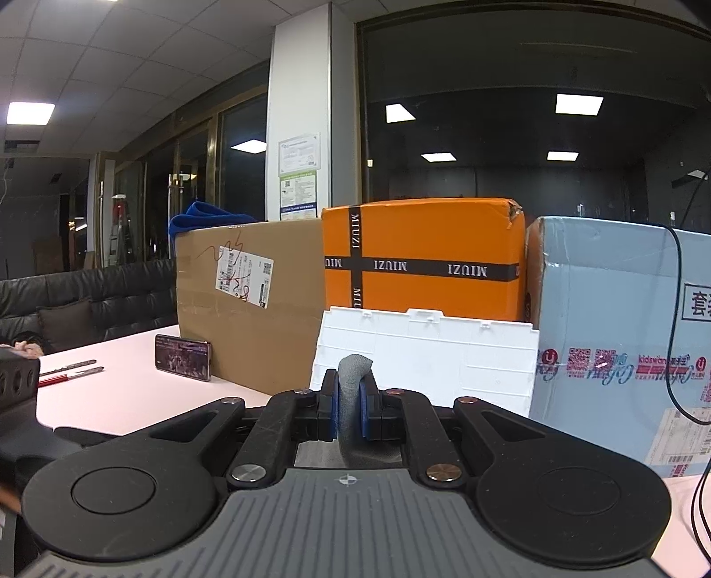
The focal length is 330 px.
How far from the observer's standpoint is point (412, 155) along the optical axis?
3.338 meters

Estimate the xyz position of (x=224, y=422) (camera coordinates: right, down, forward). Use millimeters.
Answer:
(-32, 33, 79)

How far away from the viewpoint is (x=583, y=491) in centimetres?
4.0

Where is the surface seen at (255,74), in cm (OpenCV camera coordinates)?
(-82.6, -205.5, 248.6)

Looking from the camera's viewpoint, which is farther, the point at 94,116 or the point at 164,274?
the point at 94,116

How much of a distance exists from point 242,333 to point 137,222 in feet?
13.593

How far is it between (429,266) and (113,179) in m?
5.041

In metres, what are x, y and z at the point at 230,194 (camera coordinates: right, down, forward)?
(-1.120, -1.009, 3.016)

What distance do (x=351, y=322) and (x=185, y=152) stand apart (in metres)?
3.837

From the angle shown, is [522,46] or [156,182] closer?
[522,46]

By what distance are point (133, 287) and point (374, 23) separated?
2524 millimetres

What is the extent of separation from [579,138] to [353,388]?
3.997 metres

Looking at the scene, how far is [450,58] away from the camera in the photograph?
7.172 feet

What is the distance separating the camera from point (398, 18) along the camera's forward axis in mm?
1719

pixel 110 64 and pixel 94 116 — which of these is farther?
pixel 94 116

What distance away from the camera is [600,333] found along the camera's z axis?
0.808ft

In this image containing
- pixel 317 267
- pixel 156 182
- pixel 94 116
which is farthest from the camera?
pixel 156 182

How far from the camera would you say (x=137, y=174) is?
11.820 feet

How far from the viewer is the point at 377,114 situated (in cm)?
237.0

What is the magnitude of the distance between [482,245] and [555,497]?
249mm

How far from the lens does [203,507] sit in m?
0.044

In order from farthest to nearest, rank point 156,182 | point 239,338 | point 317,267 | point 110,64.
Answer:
point 156,182, point 110,64, point 239,338, point 317,267

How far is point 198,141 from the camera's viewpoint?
10.112 feet
